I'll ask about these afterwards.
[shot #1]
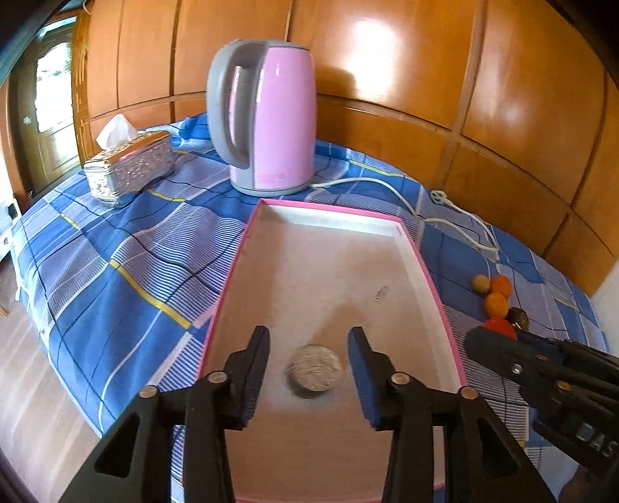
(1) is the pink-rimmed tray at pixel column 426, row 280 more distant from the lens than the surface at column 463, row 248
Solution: Nope
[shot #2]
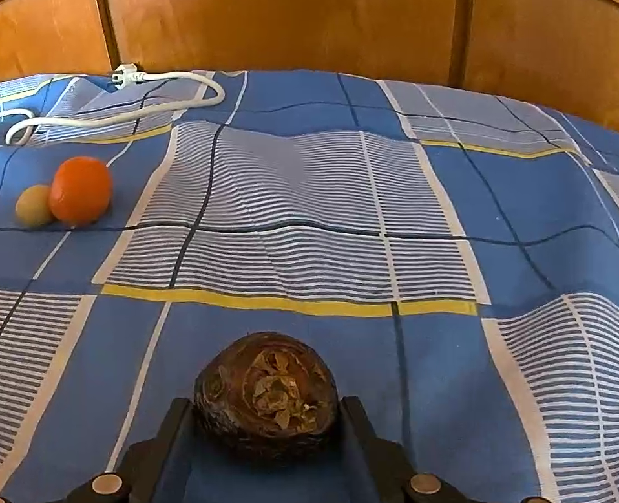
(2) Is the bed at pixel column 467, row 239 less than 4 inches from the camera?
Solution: Nope
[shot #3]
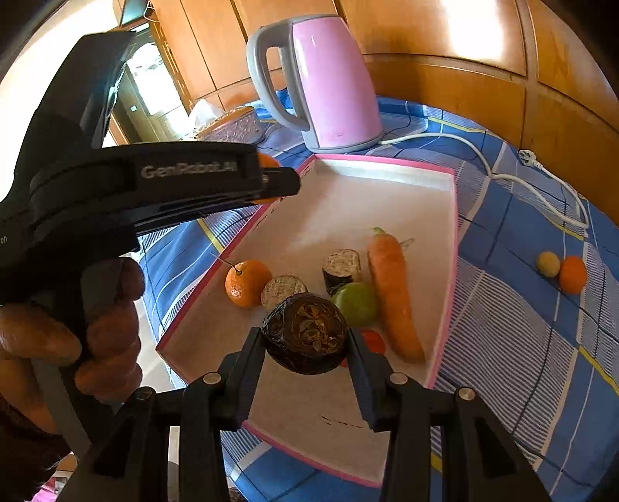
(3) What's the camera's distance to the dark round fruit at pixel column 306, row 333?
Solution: 4.1 inches
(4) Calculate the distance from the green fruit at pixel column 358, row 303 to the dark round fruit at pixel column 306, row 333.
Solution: 2.1 inches
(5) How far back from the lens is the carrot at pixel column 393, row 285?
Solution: 6.0 inches
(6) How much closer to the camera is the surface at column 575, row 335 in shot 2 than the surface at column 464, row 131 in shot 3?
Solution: 6.4 inches
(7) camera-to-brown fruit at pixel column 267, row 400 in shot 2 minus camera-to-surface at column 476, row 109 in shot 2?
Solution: -9.0 inches
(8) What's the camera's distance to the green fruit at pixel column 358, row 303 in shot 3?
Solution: 5.7 inches
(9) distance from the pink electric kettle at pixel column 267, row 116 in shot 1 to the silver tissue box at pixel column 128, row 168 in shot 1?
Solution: 10.1 inches
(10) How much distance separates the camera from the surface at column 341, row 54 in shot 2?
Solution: 15.4 inches
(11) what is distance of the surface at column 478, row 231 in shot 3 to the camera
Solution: 7.6 inches
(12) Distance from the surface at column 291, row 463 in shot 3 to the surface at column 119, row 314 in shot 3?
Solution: 5.2 inches
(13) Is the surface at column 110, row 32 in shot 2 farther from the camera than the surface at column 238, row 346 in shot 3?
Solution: Yep
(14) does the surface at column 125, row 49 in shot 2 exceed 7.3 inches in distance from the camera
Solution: Yep
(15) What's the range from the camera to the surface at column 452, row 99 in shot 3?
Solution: 11.4 inches
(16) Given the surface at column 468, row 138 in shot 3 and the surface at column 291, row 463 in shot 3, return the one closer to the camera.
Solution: The surface at column 291, row 463 in shot 3
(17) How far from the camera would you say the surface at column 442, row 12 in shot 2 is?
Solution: 13.9 inches
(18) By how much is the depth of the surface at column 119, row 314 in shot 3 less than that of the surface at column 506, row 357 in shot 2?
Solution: 2.3 inches
